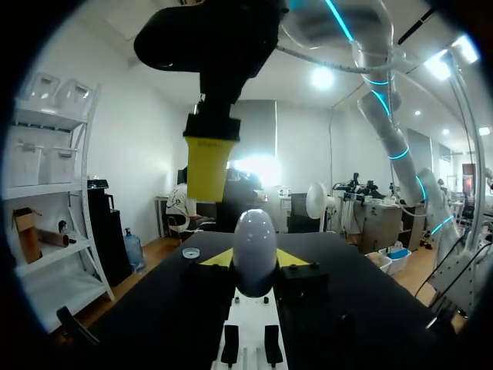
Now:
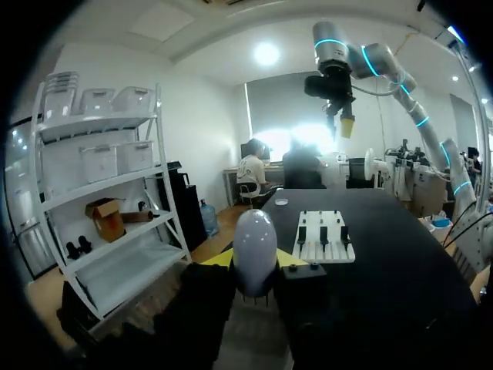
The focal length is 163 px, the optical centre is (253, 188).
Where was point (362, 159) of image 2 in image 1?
[305, 194]
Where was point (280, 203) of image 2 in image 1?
[188, 255]
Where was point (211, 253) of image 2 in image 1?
hidden
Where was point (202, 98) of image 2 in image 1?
[146, 113]
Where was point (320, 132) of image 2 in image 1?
[265, 163]
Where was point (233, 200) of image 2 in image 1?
[163, 230]
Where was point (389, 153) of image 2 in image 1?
[337, 187]
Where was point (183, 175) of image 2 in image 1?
[108, 197]
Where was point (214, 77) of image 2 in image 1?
[164, 92]
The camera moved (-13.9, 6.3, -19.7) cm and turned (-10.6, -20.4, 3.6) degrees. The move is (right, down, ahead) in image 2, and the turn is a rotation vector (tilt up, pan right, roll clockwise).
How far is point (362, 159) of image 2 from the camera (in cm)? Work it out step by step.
In image 1: (305, 194)
Lens distortion: too large to triangulate
Estimated depth ≈ 152.4 cm
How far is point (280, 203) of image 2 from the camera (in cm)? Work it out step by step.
In image 1: (188, 255)
Lens distortion: too large to triangulate
Estimated depth ≈ 75.4 cm
